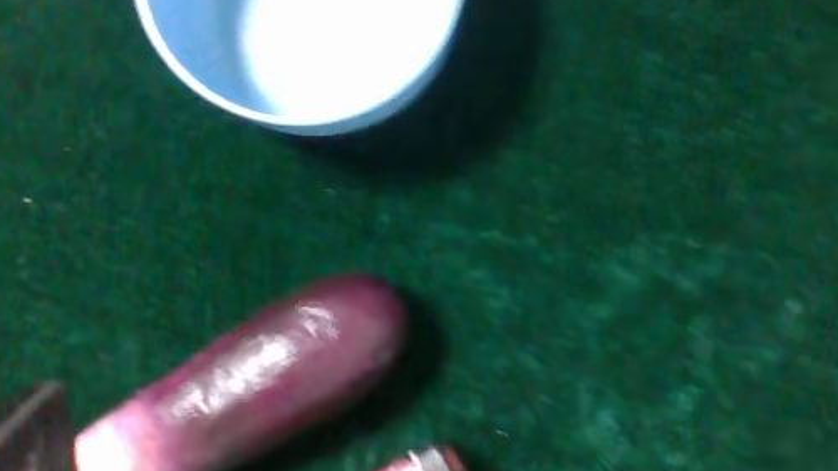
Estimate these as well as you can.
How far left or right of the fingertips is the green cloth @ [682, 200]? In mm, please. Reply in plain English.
It comes to 92 millimeters to the right.
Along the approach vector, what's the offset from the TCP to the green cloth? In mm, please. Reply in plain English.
Something like 257 millimeters.
